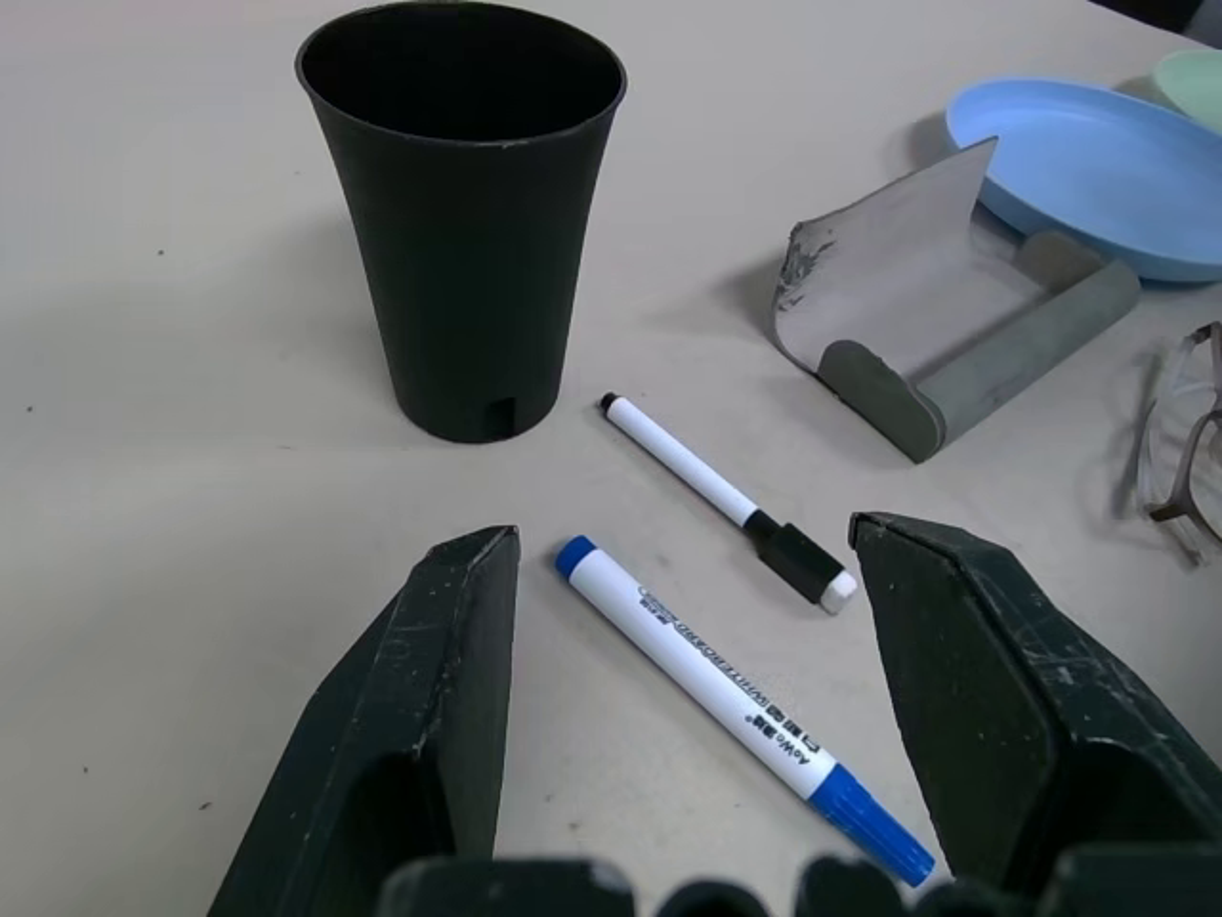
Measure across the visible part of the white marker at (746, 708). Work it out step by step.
Actual size ≈ 1.2 cm
Opposite edges: (727, 731), (760, 694)
Apparent size = √((760 − 727)² + (731 − 694)²) = 50 px
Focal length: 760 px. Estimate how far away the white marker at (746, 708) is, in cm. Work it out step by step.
Distance = focal length × actual size / apparent size = 760 × 1.2 / 50 = 18.2 cm
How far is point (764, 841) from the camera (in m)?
0.175
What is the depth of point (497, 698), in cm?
8.7
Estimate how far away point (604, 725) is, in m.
0.188
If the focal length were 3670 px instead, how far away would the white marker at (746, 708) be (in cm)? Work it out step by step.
Distance = focal length × actual size / apparent size = 3670 × 1.2 / 50 = 88.1 cm
